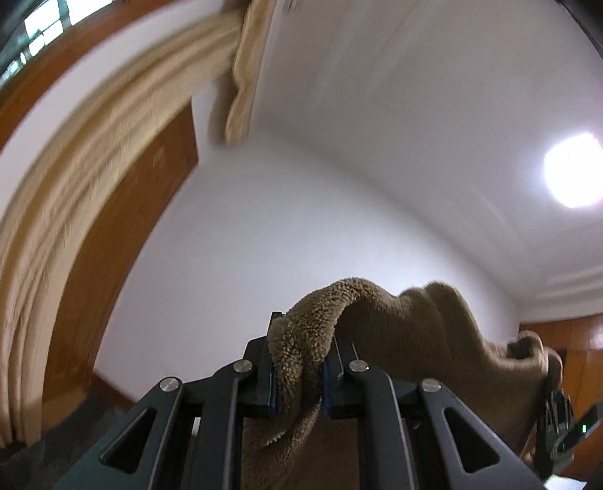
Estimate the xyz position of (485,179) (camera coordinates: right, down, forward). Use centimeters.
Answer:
(143.6, -52.2, 143.0)

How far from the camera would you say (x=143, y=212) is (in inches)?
55.64

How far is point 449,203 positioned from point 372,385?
2.262 meters

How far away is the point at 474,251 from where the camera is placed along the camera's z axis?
2.172 meters

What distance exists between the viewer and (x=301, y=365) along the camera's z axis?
3.15 inches

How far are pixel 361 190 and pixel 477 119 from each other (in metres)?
1.252

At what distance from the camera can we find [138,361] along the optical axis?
136.8 centimetres

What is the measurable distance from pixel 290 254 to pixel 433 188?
1.352 meters

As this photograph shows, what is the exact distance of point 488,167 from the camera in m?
1.331

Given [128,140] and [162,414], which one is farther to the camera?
[128,140]

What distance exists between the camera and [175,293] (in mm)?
1589

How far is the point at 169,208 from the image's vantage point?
1.728 metres

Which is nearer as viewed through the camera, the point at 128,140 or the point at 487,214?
the point at 128,140

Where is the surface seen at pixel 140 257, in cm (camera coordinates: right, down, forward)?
(-126.0, 8.7, 158.1)

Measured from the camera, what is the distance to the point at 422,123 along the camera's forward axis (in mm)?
1374

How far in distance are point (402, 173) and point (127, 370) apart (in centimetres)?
276.8
